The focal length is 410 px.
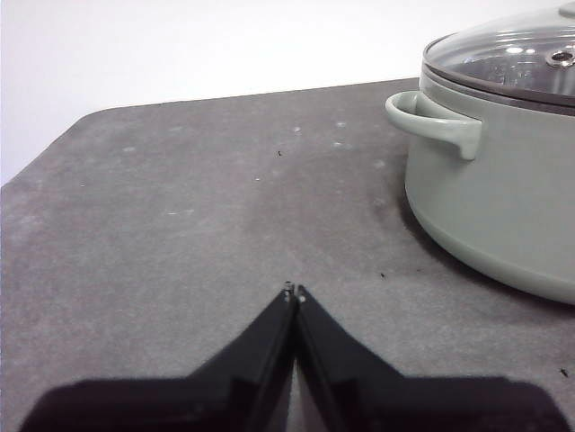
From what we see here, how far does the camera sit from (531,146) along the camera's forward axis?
0.722 ft

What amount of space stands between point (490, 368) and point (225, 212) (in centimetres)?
26.5

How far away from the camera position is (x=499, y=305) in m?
0.275

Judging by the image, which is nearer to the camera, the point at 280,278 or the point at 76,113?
the point at 280,278

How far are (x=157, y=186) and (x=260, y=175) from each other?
0.386 feet

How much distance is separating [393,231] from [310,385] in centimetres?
27.5

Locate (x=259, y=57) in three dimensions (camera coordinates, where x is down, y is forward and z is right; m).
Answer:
(-0.284, 0.730, -0.063)

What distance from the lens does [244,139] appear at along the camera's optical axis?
568 millimetres

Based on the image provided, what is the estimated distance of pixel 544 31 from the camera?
1.181 ft

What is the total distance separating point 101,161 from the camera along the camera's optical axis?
54.5 cm

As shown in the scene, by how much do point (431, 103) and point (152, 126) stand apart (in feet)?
1.613

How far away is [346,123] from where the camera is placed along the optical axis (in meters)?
0.580

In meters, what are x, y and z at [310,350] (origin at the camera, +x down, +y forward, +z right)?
(0.030, 0.091, 0.004)

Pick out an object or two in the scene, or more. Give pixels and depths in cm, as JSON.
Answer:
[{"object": "dark grey table", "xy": [180, 207], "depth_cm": 42.3}, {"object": "steamer", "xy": [495, 197], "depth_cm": 24.7}]

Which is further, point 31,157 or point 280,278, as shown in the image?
point 31,157

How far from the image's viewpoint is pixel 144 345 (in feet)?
0.896

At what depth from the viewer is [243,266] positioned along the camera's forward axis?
1.091 ft

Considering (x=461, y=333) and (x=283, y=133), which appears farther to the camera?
(x=283, y=133)
